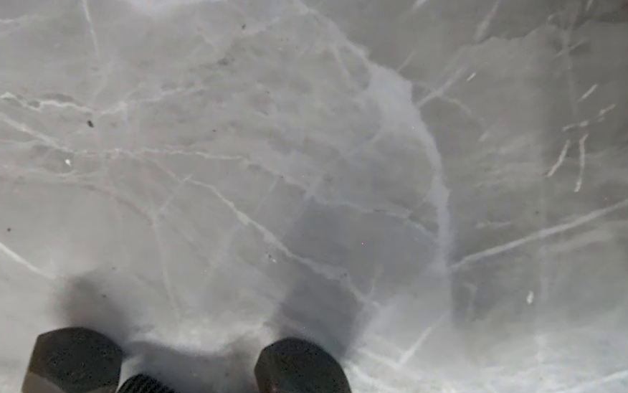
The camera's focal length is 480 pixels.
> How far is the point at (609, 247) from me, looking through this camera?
about 12.0 centimetres
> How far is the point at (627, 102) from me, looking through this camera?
about 11.6 centimetres
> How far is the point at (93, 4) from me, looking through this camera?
about 12.8 centimetres
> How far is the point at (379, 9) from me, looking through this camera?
about 12.0 centimetres
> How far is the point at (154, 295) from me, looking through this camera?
about 13.4 centimetres
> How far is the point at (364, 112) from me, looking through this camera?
about 12.3 centimetres
